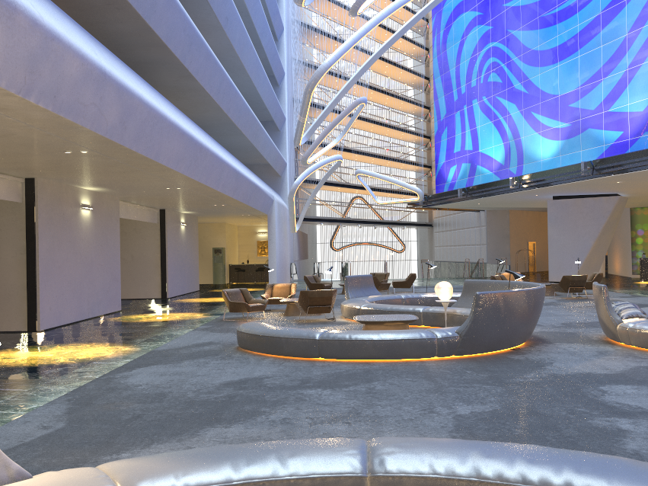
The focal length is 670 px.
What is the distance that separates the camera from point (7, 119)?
893 cm

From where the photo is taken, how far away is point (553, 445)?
550 cm

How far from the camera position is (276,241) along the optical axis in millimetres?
31626

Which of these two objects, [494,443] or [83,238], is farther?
[83,238]

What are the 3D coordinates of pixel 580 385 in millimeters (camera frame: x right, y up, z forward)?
(3015, -1669, 7882)

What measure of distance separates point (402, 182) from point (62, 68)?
99.0 ft

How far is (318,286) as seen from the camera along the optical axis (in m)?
25.7

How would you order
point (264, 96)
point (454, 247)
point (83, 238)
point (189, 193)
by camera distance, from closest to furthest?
point (83, 238)
point (189, 193)
point (264, 96)
point (454, 247)

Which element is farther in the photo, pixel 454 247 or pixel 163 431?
pixel 454 247

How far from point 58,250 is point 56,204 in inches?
42.8

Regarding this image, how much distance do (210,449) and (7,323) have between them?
1271 centimetres

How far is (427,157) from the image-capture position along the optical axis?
58995mm

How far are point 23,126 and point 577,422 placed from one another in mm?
7913

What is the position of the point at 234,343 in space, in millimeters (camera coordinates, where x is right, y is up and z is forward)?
(-1629, -1831, 12353)

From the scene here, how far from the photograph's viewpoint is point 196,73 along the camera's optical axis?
16658 millimetres

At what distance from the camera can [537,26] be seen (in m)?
30.0

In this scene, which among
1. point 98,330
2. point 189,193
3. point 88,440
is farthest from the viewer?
point 189,193

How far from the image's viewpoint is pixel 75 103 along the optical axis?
8.99 metres

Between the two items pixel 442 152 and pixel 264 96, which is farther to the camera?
pixel 442 152

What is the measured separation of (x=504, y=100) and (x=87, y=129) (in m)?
26.7

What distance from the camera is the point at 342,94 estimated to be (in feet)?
90.8

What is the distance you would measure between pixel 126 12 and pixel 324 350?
8.70 metres

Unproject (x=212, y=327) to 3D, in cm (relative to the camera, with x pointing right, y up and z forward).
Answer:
(-250, -189, 1520)
